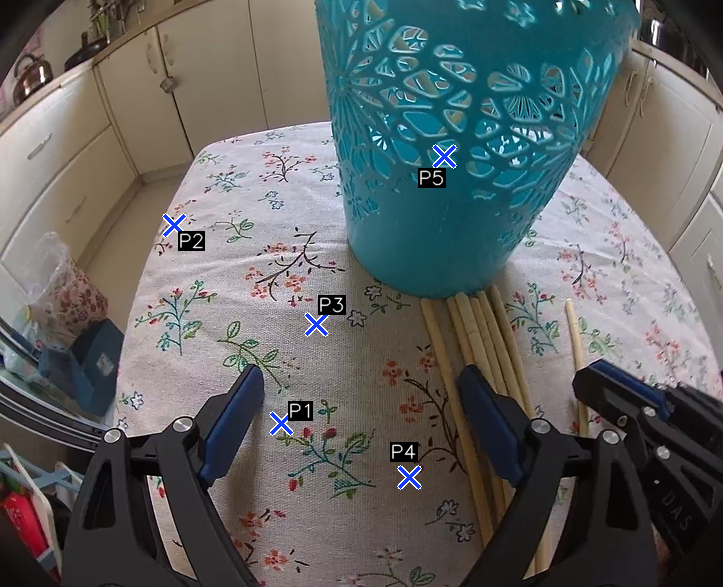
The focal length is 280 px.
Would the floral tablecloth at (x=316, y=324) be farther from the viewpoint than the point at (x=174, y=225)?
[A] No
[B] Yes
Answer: A
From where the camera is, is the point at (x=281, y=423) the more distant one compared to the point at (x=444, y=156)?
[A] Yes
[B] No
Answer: A
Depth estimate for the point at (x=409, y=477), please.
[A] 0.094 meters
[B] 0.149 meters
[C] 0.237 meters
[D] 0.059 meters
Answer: A
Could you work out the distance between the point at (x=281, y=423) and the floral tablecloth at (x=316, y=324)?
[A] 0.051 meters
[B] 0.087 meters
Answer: A
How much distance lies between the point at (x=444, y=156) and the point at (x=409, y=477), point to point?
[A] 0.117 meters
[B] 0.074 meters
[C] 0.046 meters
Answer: A
